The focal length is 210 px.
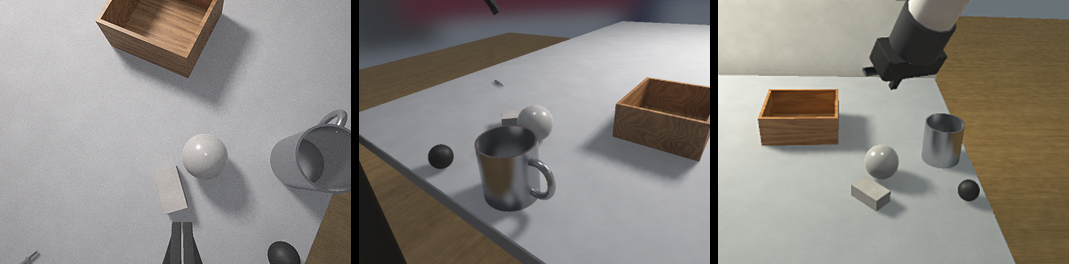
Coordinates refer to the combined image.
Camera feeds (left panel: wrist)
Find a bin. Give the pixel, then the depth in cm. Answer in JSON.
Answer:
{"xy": [161, 28], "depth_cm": 39.0}

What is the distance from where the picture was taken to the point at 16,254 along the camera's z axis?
33.6 centimetres

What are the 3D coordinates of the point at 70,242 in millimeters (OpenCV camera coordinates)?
(-167, 175, 332)

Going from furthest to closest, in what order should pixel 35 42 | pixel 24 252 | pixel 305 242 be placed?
pixel 35 42 → pixel 24 252 → pixel 305 242

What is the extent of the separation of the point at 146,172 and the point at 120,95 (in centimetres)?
14.4

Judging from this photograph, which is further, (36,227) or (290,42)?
(290,42)

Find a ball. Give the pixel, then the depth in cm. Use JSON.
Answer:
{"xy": [204, 156], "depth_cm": 27.3}

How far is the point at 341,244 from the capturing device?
1.016m

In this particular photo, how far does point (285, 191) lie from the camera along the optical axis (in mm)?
317

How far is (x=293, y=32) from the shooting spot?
0.368 metres

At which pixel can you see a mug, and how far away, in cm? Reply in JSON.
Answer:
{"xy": [316, 156], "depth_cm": 31.9}

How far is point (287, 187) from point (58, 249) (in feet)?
1.226

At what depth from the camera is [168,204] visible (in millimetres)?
305

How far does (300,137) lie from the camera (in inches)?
9.80

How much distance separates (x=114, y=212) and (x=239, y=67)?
323 millimetres

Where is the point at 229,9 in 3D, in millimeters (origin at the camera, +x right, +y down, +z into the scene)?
(101, -229, 389)

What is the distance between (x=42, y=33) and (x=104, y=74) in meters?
0.166

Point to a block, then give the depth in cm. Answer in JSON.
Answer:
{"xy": [170, 190], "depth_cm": 30.9}

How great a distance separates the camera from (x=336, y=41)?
1.172 feet

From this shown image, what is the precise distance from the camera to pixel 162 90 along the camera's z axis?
36.9 centimetres

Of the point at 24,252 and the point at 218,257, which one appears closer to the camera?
the point at 218,257
